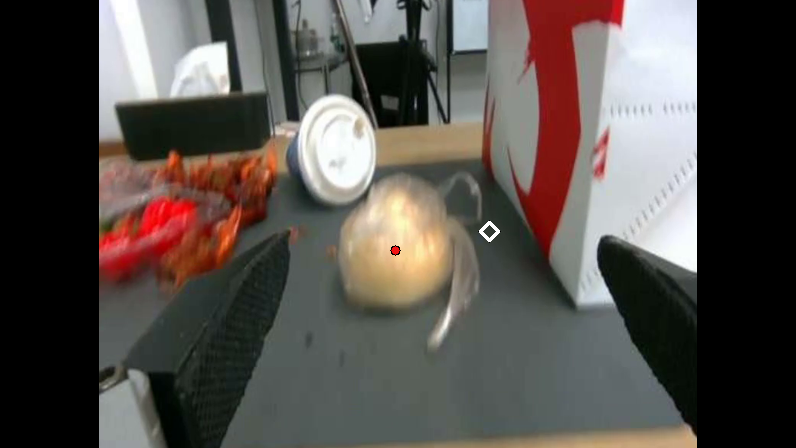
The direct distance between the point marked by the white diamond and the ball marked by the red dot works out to 131 mm.
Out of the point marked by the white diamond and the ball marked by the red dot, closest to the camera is the ball marked by the red dot.
